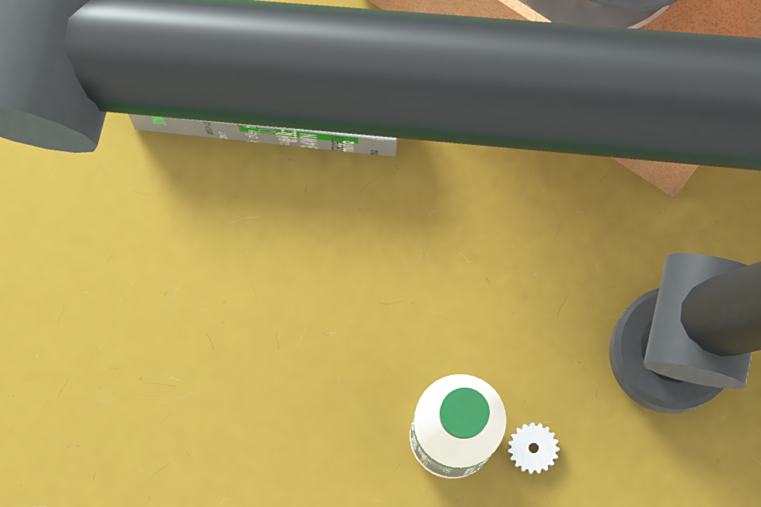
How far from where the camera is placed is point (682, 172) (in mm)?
1370

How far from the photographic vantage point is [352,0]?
1.46 m

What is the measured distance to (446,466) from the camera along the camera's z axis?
4.296 feet

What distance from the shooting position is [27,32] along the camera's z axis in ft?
2.60

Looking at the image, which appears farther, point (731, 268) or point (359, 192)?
point (359, 192)

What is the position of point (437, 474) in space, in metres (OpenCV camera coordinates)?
(0.038, 0.148, 1.393)

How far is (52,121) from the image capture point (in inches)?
31.19

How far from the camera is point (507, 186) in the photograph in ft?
4.71

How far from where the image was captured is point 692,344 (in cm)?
123.8

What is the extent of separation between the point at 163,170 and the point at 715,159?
0.74 metres

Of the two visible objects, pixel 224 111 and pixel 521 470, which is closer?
pixel 224 111

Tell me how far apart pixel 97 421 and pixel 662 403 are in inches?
14.81

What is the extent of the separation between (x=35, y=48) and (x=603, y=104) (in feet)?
0.71

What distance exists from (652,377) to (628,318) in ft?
0.14

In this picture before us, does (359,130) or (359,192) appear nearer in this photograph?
(359,130)

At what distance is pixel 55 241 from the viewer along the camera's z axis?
4.669 ft

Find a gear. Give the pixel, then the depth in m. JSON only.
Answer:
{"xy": [537, 439], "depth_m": 1.396}

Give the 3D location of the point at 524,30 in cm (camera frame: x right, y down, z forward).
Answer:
(5.2, -8.1, 76.1)
